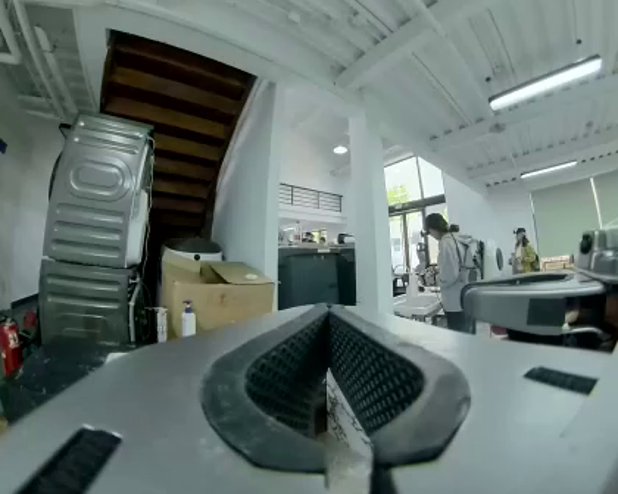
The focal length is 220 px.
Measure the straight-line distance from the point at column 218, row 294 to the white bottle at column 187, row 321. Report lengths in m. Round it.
about 0.2 m

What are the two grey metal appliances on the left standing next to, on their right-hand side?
The underside of a wooden staircase

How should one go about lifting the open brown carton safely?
Support it from underneath with both hands and keep it upright, as its top is open.

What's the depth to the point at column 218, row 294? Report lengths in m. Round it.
about 1.1 m

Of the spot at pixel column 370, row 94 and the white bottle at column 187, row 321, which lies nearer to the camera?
the white bottle at column 187, row 321

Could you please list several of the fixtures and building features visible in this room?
Staircase, ceiling lights, white pillar, windows, railing

